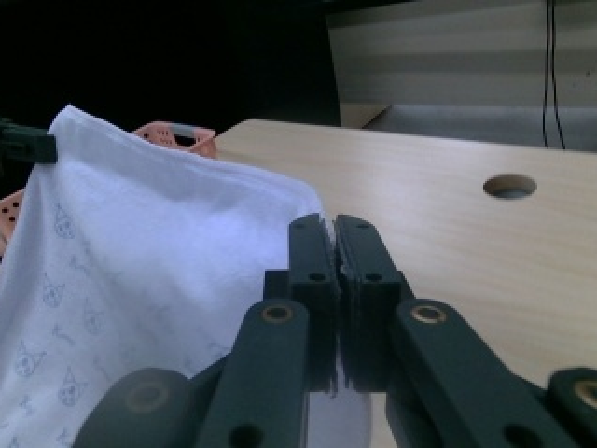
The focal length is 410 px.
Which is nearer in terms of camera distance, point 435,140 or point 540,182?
point 540,182

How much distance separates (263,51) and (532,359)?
1.228 metres

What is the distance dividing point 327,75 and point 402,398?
58.65 inches

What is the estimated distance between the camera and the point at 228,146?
29.12 inches

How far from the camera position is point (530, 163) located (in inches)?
17.40

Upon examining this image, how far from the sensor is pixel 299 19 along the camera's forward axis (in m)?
1.312

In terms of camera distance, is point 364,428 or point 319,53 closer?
point 364,428

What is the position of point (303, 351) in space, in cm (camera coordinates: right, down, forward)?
(0.1, 1.9, 6.0)

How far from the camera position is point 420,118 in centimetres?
208.8

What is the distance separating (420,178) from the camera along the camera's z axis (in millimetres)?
477

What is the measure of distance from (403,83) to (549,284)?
146.4 centimetres

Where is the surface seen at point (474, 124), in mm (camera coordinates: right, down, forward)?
(810, -460, 1871)

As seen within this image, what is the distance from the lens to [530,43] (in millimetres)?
1268

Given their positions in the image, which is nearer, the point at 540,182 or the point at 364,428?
the point at 364,428

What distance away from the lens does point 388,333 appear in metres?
0.076

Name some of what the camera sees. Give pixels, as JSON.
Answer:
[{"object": "towel", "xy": [150, 260]}]

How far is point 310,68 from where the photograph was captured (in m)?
1.396

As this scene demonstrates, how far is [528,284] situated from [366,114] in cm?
196.3
